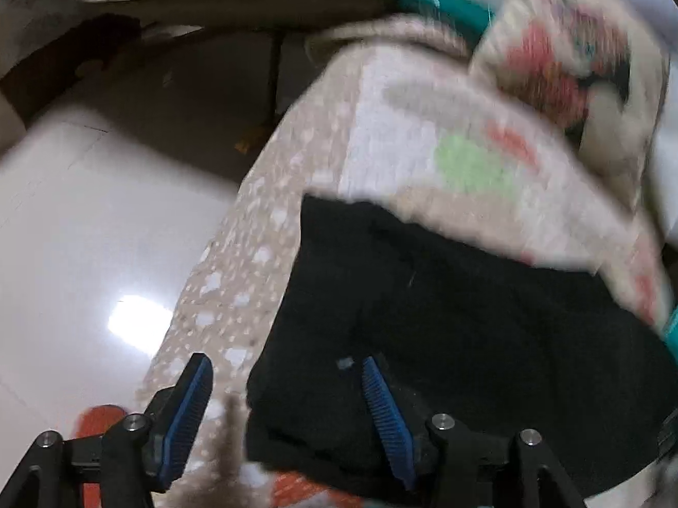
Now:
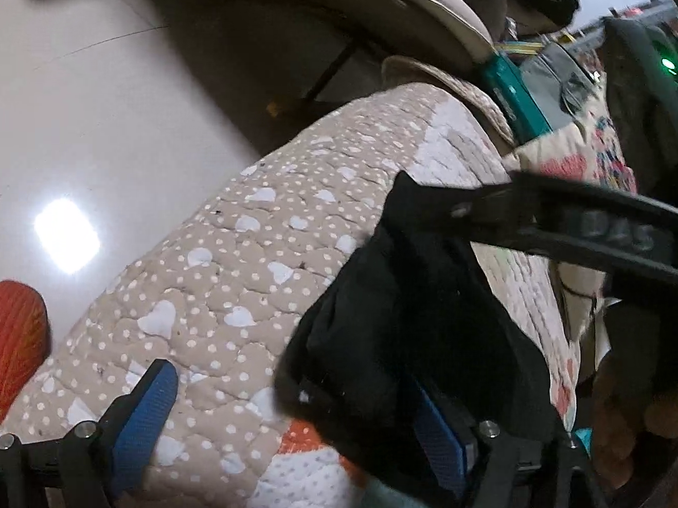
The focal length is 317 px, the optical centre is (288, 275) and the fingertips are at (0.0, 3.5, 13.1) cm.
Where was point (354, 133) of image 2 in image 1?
[282, 160]
